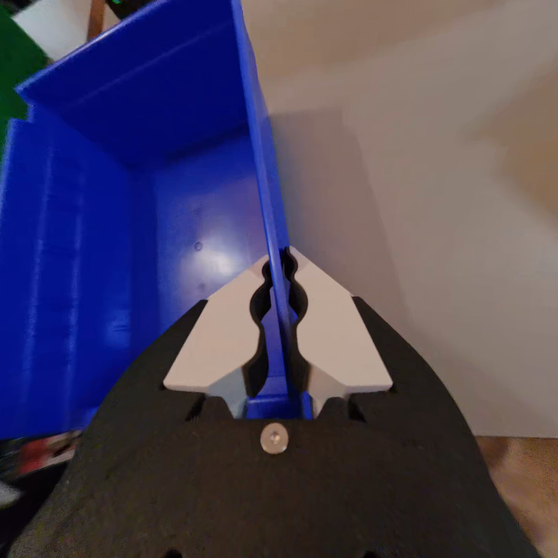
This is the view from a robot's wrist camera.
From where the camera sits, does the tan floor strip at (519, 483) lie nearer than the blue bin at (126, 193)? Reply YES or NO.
YES.
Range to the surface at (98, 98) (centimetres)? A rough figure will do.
Roughly 22 centimetres from the viewpoint.
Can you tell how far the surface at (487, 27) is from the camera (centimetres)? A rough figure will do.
Maybe 20 centimetres.
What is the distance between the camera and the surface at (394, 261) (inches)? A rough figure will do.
Its depth is about 7 inches.
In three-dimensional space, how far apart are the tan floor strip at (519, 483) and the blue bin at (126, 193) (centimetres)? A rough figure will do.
About 43 centimetres, straight-line.
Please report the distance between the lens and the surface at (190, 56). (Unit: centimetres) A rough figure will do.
Maybe 20 centimetres.
